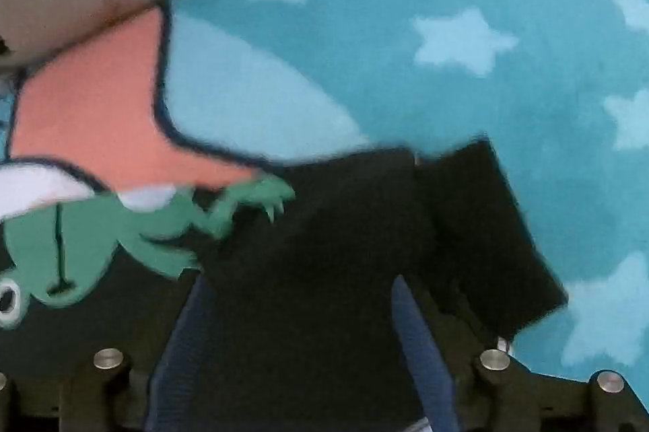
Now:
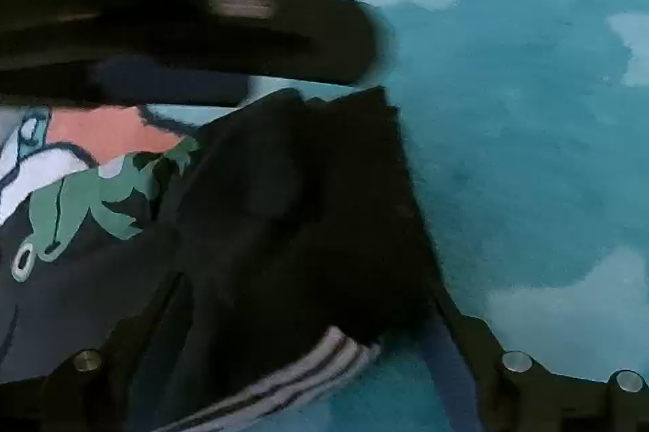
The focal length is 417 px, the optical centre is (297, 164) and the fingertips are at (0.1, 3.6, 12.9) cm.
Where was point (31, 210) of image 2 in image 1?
[9, 240]
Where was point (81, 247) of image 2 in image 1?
[110, 289]
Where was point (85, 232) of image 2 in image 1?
[116, 271]
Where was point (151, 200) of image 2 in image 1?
[221, 240]
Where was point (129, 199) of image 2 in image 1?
[185, 237]
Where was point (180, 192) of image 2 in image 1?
[276, 239]
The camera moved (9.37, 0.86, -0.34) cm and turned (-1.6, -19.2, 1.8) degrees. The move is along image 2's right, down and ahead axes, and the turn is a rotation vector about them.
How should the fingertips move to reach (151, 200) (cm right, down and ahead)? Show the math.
Match in image 1: (221, 240)
Lens distortion: small
Without the rotation = (221, 240) rotated by (1.6, 19.2, -1.8) degrees = (364, 228)
Disparity in x = 364 − 151 = 213 px
Pixels from centre = 364 − 297 = 67 px
Depth = (focal length × move right − pixels from centre × move ahead) ÷ disparity = (417 × 9.37 − 67 × (-0.34)) ÷ 213 = (3907.29 − (-22.78)) ÷ 213 = 3930.07 ÷ 213 = 18.5 cm
Right of the camera ≈ -6.8 cm
Down from the camera ≈ 1.6 cm
Offset = (right, down, depth) − fingertips = (-6.8, 1.6, 18.5) − (0.1, 3.6, 12.9) = (-6.9, -2.0, 5.6) cm
Between the fingers? no
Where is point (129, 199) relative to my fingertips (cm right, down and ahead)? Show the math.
Match in image 1: (185, 237)
Lens distortion: small
Without the rotation = (185, 237) rotated by (1.6, 19.2, -1.8) degrees = (330, 224)
Disparity in x = 330 − 129 = 201 px
Pixels from centre = 330 − 297 = 33 px
Depth = (focal length × move right − pixels from centre × move ahead) ÷ disparity = (417 × 9.37 − 33 × (-0.34)) ÷ 201 = (3907.29 − (-11.22)) ÷ 201 = 3918.51 ÷ 201 = 19.5 cm
Right of the camera ≈ -8.4 cm
Down from the camera ≈ 1.7 cm
Offset = (right, down, depth) − fingertips = (-8.4, 1.7, 19.5) − (0.1, 3.6, 12.9) = (-8.5, -1.9, 6.6) cm
Between the fingers? no
